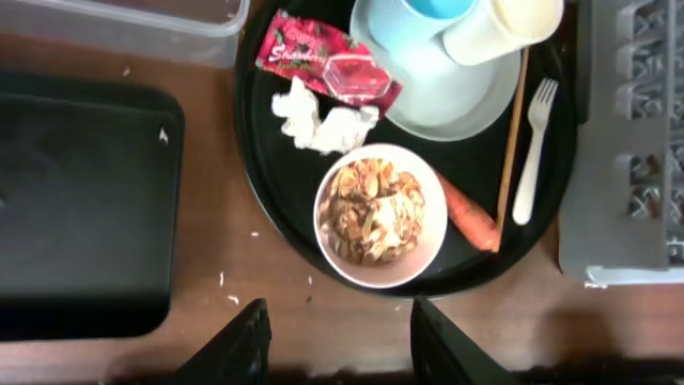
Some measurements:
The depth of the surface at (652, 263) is 31.0cm.
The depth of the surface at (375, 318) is 34.4cm.
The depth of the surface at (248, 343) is 7.5cm.
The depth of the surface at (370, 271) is 31.2cm.
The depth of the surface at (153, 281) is 28.9cm.
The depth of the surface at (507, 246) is 37.5cm.
